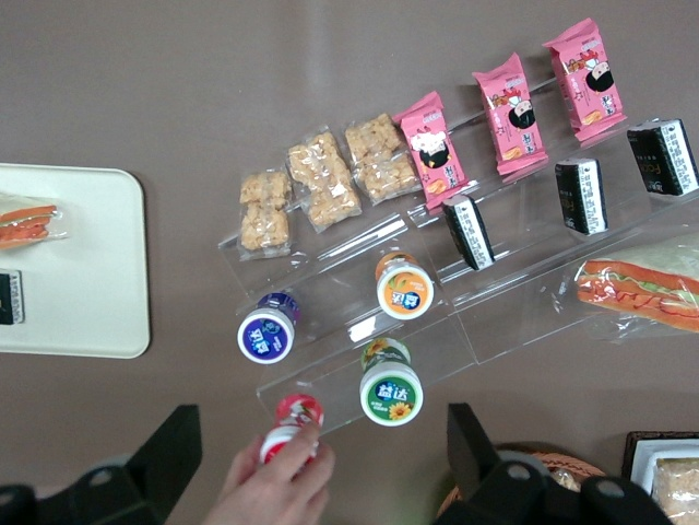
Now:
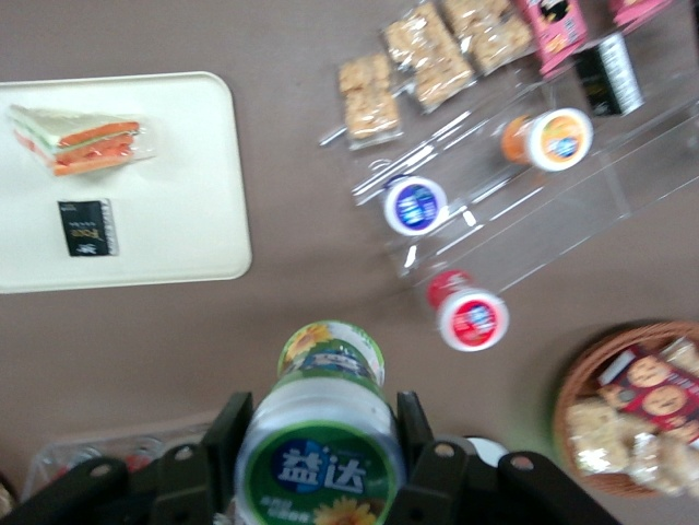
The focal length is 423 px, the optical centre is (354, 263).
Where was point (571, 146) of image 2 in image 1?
[414, 300]
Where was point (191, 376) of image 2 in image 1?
[83, 445]
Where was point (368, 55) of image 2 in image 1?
[270, 171]
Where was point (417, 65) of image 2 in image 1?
[311, 187]
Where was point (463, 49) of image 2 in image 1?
[355, 179]
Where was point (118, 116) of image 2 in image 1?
[38, 198]
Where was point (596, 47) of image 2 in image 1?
[453, 207]
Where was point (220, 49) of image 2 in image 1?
[137, 150]
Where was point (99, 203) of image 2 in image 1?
[9, 276]
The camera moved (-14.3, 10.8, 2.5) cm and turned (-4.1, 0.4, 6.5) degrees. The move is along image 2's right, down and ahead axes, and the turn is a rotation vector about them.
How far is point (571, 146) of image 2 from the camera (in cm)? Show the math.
Match in image 1: (414, 300)
Lens distortion: small
With the camera's turn undone = (414, 300) rotated by (4.1, -0.4, -6.5) degrees = (413, 263)
Shift in x = 413 - 571 = -158 px
Pixels from centre = 413 - 354 = 59 px
Depth = (focal length * move right - pixels from centre * move ahead) / shift = (423 * (-14.3) - 59 * 2.5) / (-158) = (-6048.9 - 147.5) / (-158) = -6196.4 / (-158) = 39.2 cm
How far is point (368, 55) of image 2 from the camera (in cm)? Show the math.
Match in image 1: (270, 171)
Lens distortion: small
With the camera's turn undone = (270, 171) rotated by (4.1, -0.4, -6.5) degrees = (254, 149)
Shift in x = 254 - 368 = -114 px
Pixels from centre = 254 - 354 = -100 px
Depth = (focal length * move right - pixels from centre * move ahead) / shift = (423 * (-14.3) - (-100) * 2.5) / (-114) = (-6048.9 - (-250)) / (-114) = -5798.9 / (-114) = 50.9 cm
